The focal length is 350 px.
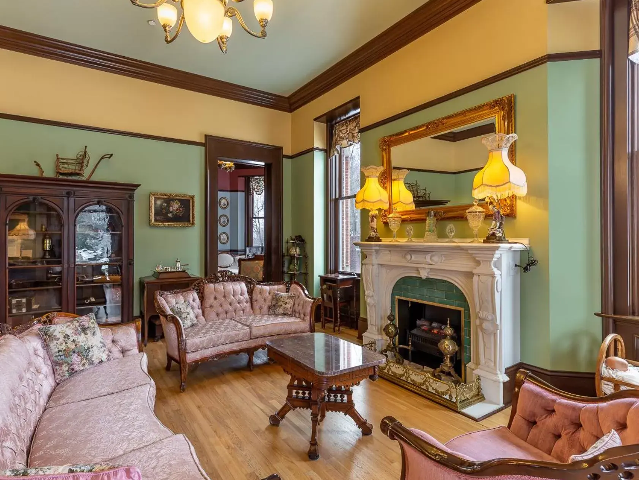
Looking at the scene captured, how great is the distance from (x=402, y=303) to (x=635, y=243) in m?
2.11

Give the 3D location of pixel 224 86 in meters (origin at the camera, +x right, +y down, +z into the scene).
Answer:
(-1.53, -2.47, 5.54)

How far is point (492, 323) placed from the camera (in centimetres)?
309

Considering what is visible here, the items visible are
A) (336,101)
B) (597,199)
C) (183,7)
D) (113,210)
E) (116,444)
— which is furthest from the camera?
(336,101)

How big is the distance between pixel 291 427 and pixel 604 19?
13.3 feet

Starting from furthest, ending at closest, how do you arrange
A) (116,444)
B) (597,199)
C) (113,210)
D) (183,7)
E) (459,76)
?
1. (113,210)
2. (459,76)
3. (597,199)
4. (183,7)
5. (116,444)

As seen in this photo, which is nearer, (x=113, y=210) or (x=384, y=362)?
(x=384, y=362)

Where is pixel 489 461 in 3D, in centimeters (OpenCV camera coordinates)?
(51, 66, 109)

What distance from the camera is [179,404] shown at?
9.80 feet

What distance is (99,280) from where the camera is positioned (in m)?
4.38

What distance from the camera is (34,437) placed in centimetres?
174

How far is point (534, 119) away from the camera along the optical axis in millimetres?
3103

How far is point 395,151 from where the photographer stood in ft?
14.5

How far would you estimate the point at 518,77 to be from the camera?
3.19 m

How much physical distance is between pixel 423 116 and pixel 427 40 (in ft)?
2.73

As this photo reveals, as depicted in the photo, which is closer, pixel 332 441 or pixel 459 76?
pixel 332 441

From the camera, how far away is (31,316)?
157 inches

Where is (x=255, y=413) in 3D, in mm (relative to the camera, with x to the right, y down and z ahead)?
(-523, 1413, 2862)

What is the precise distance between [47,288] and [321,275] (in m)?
3.73

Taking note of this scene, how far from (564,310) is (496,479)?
2.45 m

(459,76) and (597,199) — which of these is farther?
(459,76)

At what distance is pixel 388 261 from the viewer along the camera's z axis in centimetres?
409

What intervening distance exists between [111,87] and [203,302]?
328cm
